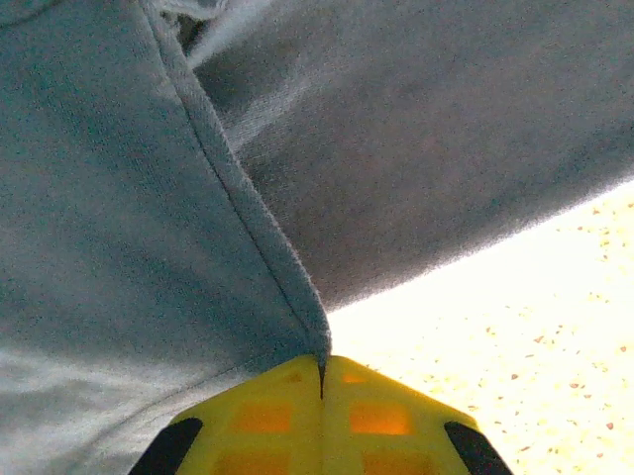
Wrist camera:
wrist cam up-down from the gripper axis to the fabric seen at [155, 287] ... Up by 0.7 cm.
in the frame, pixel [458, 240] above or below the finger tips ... Above.
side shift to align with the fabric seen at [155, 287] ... Left by 5.1 cm.
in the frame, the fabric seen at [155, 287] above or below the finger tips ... Above.
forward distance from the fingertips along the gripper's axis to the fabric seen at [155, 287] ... 2.8 cm.
